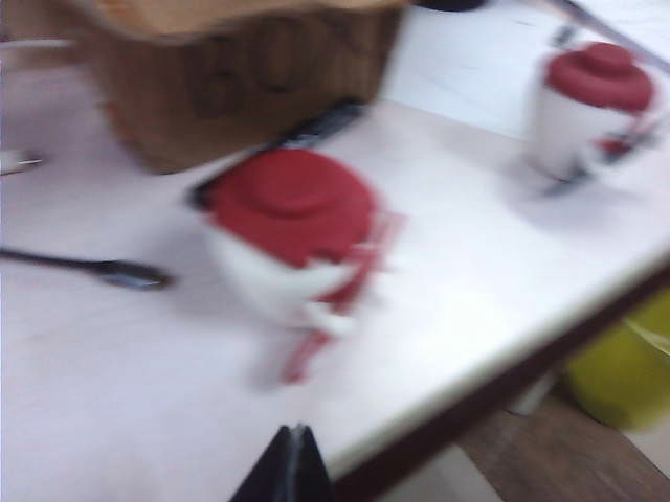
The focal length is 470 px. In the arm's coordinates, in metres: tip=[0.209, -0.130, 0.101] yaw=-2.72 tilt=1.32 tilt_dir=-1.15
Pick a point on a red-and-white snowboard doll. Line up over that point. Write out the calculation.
Red-and-white snowboard doll: at (288, 235)
Going straight down, the gripper lands: below the picture
Offset right in the picture ≈ -0.010 m
Offset up in the picture ≈ 0.079 m
Picture right, in the arm's axes = (cos(yaw), sin(yaw)) = (cos(-2.72), sin(-2.72)) = (-0.912, -0.409)
Picture up, in the arm's axes = (-sin(yaw), cos(yaw)) = (0.409, -0.912)
Move = offset right * picture right + offset up * picture up = -0.010 * (-0.912, -0.409) + 0.079 * (0.409, -0.912) = (0.041, -0.068) m
Target = tip + move = (0.209, -0.130) + (0.041, -0.068) = (0.250, -0.198) m
Length of the move = sqrt(0.041^2 + (-0.068)^2) = 0.079 m
Lined up already (within 0.02 m)? 0.079 >= 0.02, so no
